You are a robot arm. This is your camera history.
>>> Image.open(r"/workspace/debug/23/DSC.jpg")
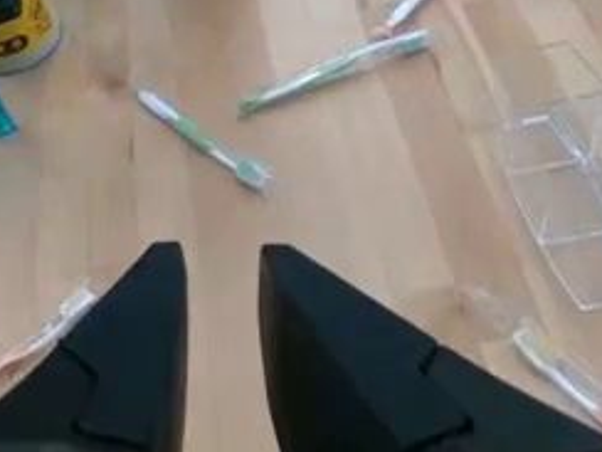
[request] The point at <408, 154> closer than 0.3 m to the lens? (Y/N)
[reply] N
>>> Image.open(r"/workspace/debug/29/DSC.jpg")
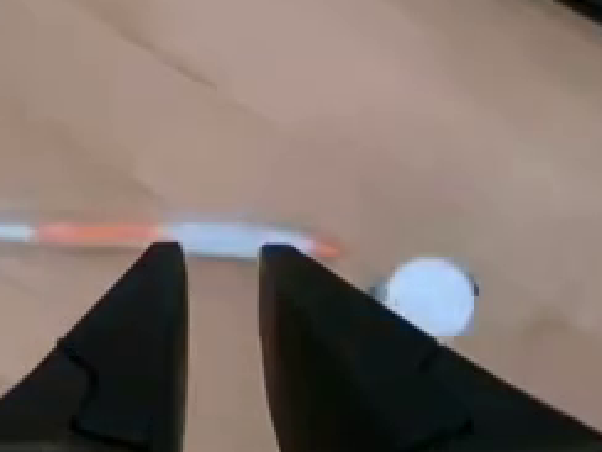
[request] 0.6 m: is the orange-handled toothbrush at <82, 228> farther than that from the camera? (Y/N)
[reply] N
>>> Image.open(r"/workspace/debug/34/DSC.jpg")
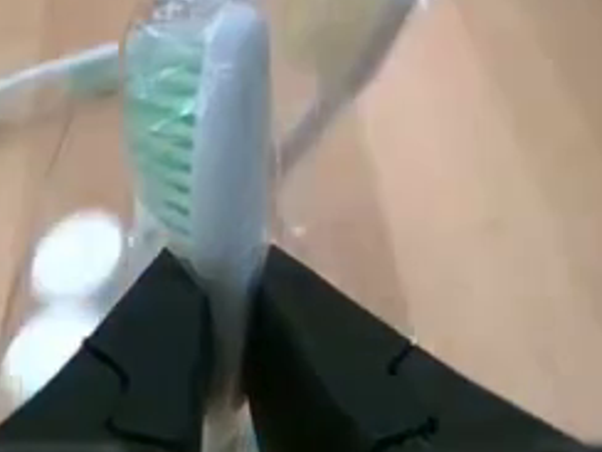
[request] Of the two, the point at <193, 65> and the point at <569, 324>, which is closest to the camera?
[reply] The point at <193, 65> is the nearer one.
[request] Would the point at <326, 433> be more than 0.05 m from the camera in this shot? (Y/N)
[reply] Y
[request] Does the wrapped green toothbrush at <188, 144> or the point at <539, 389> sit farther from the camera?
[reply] My answer is the point at <539, 389>.
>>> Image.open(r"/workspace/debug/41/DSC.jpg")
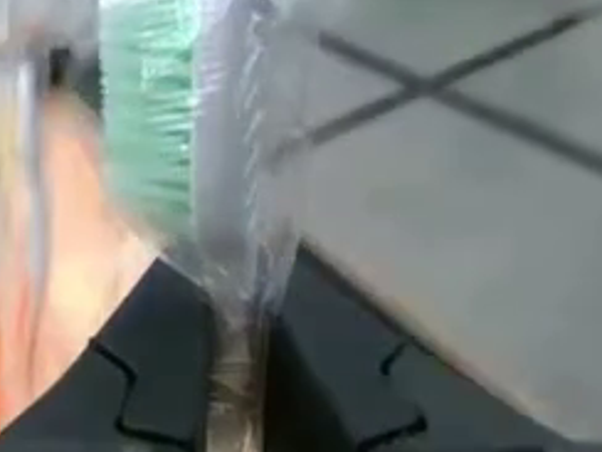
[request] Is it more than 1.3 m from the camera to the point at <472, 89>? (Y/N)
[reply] Y
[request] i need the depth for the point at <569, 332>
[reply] I'd say 1.565 m.
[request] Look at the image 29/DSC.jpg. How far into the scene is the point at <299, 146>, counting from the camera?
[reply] 0.312 m.
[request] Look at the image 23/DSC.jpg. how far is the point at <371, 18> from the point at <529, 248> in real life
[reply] Roughly 0.286 m in a straight line.
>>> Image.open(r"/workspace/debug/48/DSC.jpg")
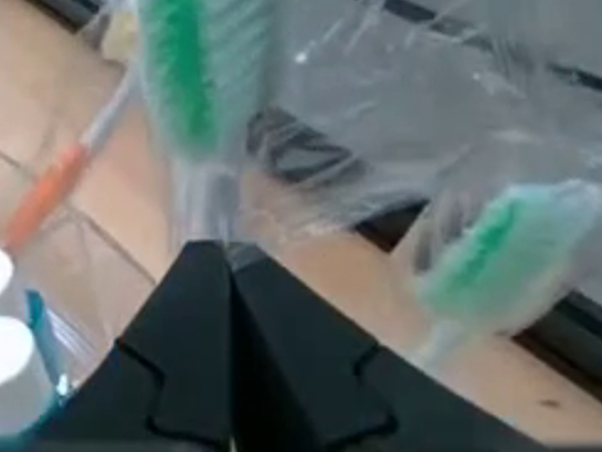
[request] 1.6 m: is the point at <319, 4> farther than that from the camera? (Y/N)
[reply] Y
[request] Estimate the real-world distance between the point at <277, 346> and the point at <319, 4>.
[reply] They're about 2.112 m apart.
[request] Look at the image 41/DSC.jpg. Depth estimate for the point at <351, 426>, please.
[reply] Close to 0.067 m.
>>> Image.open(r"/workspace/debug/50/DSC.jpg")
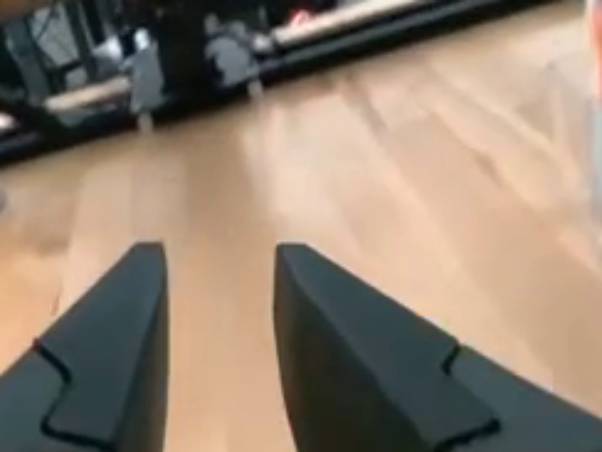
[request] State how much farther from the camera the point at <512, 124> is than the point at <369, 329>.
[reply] It's 0.491 m farther away.
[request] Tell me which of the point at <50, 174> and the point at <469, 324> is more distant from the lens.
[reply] The point at <50, 174> is more distant.
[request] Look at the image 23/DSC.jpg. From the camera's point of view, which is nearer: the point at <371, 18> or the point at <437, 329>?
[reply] That would be the point at <437, 329>.
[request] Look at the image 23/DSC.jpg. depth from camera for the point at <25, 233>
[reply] Its depth is about 0.686 m.
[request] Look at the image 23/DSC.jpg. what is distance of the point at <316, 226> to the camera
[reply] That's 0.665 m.
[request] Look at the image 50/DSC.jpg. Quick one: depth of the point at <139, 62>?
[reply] Close to 0.788 m.
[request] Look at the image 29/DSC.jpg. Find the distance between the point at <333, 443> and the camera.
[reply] The point at <333, 443> sits about 0.081 m away.
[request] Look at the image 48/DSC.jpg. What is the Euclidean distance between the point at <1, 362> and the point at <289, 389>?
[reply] Around 0.136 m.
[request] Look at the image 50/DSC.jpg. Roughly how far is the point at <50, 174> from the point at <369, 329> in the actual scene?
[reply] That's roughly 0.667 m.
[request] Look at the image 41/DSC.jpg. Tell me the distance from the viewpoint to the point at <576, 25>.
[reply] Roughly 2.553 m.
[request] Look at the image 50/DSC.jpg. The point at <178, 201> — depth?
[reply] Depth: 0.590 m.
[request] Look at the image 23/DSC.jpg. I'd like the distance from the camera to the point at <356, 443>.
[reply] 0.075 m.
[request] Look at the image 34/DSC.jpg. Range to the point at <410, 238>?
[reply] Maybe 0.262 m.
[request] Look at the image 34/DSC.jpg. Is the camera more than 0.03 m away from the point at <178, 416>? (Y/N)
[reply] Y
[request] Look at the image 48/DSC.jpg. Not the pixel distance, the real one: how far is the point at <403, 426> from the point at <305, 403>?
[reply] Around 0.009 m.
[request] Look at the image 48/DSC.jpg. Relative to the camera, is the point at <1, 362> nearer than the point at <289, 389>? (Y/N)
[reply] N
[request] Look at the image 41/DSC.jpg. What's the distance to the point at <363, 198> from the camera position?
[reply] Roughly 1.930 m.
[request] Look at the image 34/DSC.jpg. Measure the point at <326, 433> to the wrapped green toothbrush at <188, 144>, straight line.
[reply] They're about 0.038 m apart.
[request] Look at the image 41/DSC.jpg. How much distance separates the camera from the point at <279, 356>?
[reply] The camera is 0.085 m from the point at <279, 356>.
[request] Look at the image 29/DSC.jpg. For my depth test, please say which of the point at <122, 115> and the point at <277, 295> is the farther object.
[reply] The point at <122, 115>, by depth.
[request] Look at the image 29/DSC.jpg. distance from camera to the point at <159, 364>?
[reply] Around 0.071 m.
